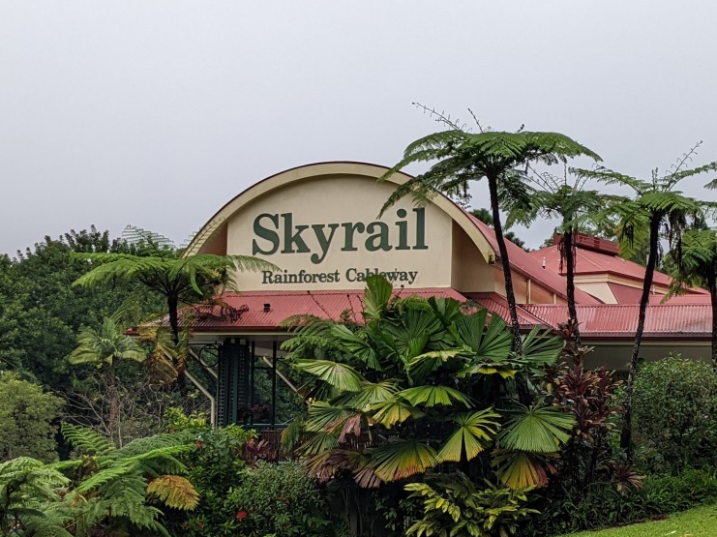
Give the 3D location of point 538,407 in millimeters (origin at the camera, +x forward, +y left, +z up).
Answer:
(15849, -2684, -2076)

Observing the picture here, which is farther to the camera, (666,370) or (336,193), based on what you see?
(336,193)

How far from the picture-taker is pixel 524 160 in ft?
54.9

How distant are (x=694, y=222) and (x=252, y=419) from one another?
943 centimetres

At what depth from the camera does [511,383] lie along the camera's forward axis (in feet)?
53.4

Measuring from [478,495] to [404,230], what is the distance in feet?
24.5

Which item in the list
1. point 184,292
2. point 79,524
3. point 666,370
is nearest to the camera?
point 79,524

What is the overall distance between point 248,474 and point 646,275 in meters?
7.24

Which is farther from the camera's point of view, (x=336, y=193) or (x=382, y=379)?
(x=336, y=193)

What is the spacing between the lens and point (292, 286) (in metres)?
22.4

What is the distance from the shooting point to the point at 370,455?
1587 centimetres

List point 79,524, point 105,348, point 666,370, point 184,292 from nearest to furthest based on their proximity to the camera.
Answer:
point 79,524, point 666,370, point 184,292, point 105,348

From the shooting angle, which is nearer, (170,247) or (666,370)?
(666,370)

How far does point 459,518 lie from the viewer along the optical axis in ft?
49.4

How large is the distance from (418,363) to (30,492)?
5798mm

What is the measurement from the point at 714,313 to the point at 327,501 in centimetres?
789

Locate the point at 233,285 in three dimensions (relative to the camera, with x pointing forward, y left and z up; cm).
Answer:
(2229, 261, -36)

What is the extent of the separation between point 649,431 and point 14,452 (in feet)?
84.2

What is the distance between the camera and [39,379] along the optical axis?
4329 centimetres

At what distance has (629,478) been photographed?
1564 cm

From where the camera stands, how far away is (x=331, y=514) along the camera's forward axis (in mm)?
16806

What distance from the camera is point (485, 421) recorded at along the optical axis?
1561 cm

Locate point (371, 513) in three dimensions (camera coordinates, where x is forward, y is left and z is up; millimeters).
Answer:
(16736, -198, -3843)
